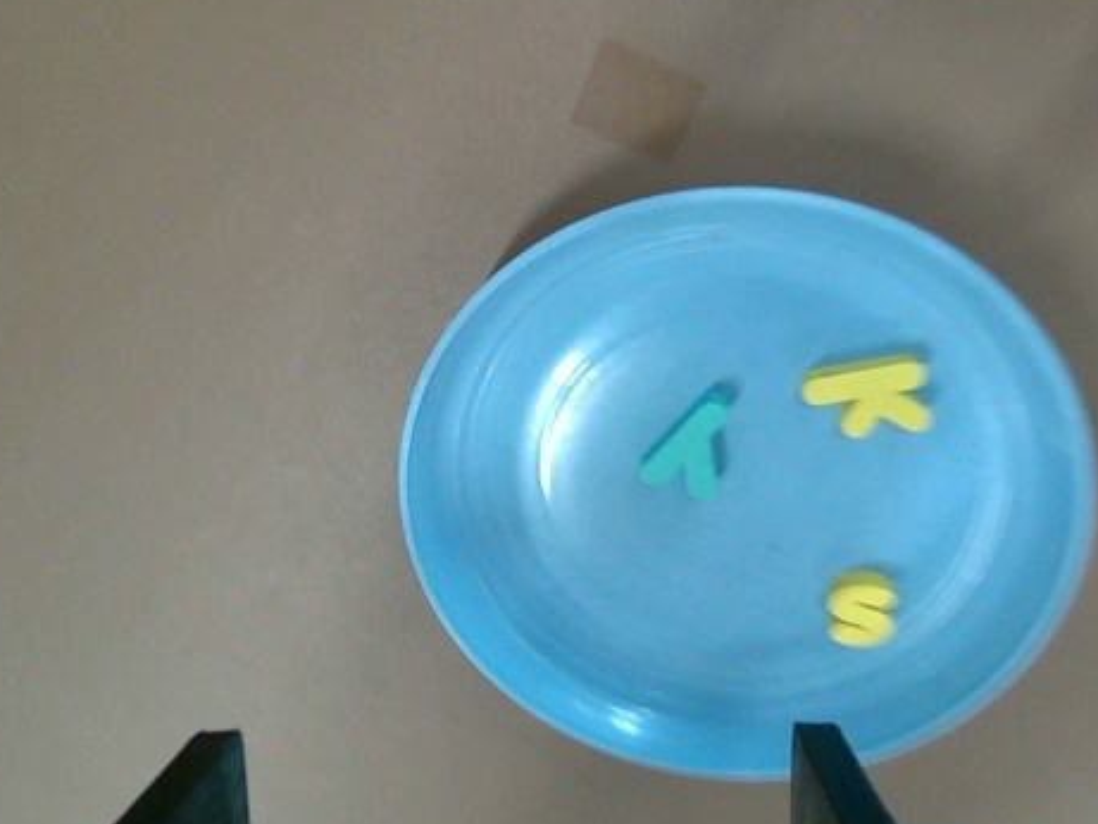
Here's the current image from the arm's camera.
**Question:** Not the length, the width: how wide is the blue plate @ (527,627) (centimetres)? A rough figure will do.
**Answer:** 20

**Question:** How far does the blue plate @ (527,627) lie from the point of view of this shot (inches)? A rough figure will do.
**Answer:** 12

